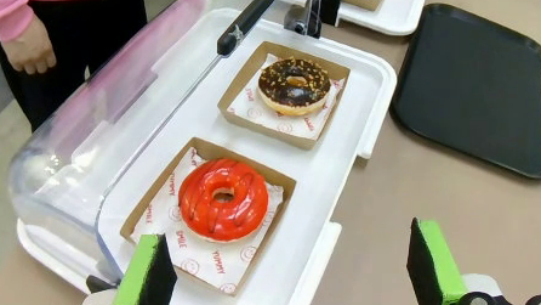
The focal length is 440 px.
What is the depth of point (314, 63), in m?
0.606
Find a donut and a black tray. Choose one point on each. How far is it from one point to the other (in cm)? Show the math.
Donut: pixel (222, 196), depth ~ 45.5 cm
Black tray: pixel (476, 92), depth ~ 61.6 cm
Gap across the image ~ 38.9 cm
Depth gap = 61.6 - 45.5 = 16.1 cm
Straight-line distance = sqrt(gap across the image**2 + depth gap**2) = sqrt(38.9**2 + 16.1**2) = 42.1 cm
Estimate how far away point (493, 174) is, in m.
0.513
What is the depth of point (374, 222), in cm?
46.5
